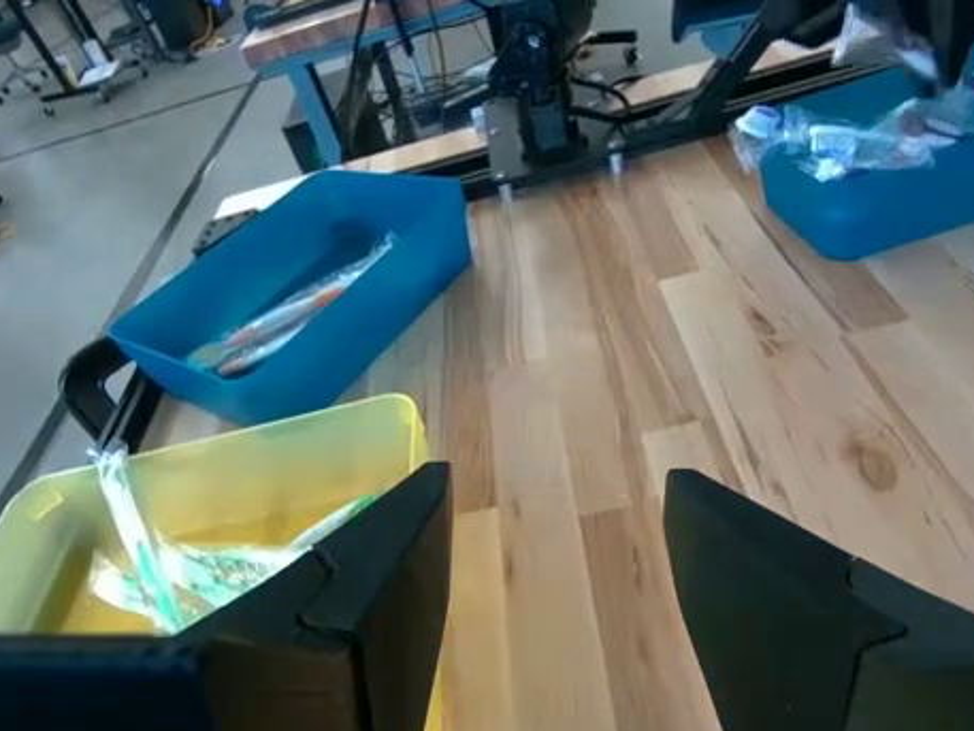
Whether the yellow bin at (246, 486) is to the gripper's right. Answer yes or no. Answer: no
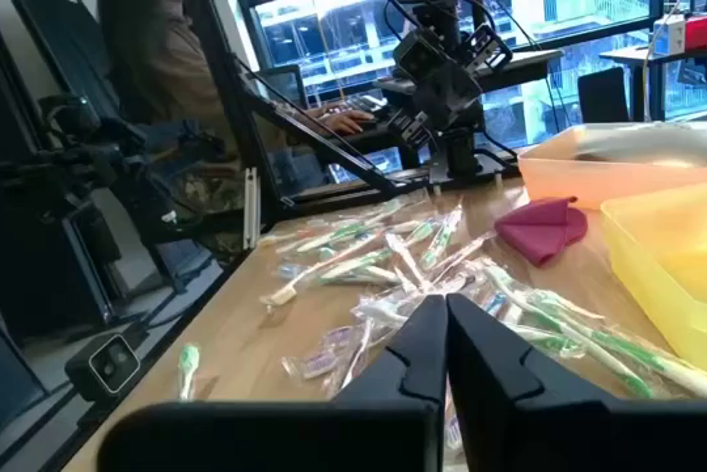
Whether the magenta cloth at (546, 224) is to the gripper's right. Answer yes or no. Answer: yes
